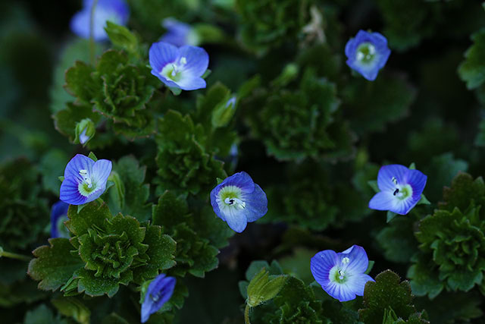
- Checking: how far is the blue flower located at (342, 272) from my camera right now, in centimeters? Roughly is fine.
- It's 13 cm away.
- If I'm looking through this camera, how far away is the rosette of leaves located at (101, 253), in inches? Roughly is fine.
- Roughly 5 in from the viewpoint.
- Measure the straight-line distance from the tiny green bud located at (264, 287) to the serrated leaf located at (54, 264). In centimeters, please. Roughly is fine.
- I get 4 cm.
